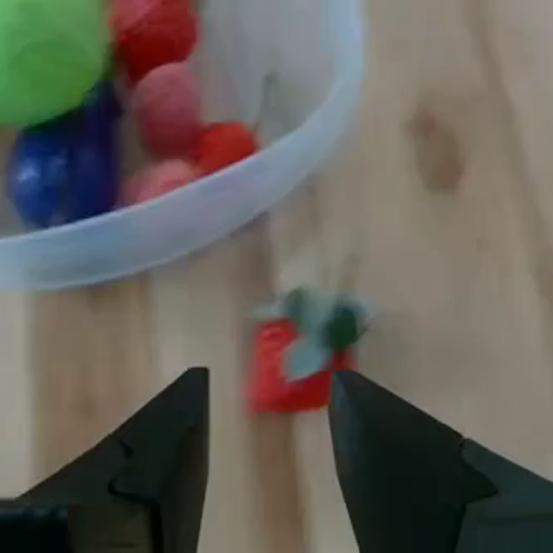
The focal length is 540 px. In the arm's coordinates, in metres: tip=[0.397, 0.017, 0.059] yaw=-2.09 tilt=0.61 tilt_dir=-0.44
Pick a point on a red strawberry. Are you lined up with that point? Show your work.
Red strawberry: at (280, 394)
Spot straight below the gripper: (274, 412)
Error right in the picture ≈ 0.002 m
Error up in the picture ≈ 0.005 m
Picture right, in the arm's axes = (cos(yaw), sin(yaw)) = (cos(-2.09), sin(-2.09)) = (-0.496, -0.868)
Picture up, in the arm's axes = (-sin(yaw), cos(yaw)) = (0.868, -0.496)
Move = error right × picture right + error up × picture up = 0.002 × (-0.496, -0.868) + 0.005 × (0.868, -0.496) = (0.003, -0.004) m
New position = tip + move = (0.397, 0.017) + (0.003, -0.004) = (0.400, 0.013) m
Length of the move = √(0.003² + (-0.004)²) = 0.005 m
Lined up (within 0.02 m)? 0.005 < 0.02, so yes
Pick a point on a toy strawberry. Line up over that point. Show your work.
Toy strawberry: at (313, 325)
Spot straight below the gripper: (274, 412)
Error right in the picture ≈ 0.013 m
Error up in the picture ≈ 0.026 m
Picture right, in the arm's axes = (cos(yaw), sin(yaw)) = (cos(-2.09), sin(-2.09)) = (-0.496, -0.868)
Picture up, in the arm's axes = (-sin(yaw), cos(yaw)) = (0.868, -0.496)
Move = error right × picture right + error up × picture up = 0.013 × (-0.496, -0.868) + 0.026 × (0.868, -0.496) = (0.016, -0.024) m
New position = tip + move = (0.397, 0.017) + (0.016, -0.024) = (0.413, -0.007) m
Length of the move = √(0.016² + (-0.024)²) = 0.029 m
Lined up before the move (within 0.02 m)? 0.029 ≥ 0.02, so no
